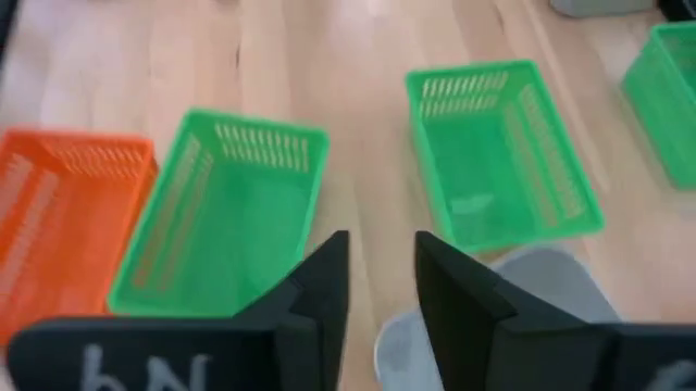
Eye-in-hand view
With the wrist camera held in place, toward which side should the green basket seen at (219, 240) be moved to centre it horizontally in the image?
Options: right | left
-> right
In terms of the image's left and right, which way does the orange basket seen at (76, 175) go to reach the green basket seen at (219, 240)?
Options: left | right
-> right
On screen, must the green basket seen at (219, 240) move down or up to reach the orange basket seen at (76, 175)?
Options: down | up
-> up
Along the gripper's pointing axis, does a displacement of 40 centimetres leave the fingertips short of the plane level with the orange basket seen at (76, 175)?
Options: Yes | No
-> No
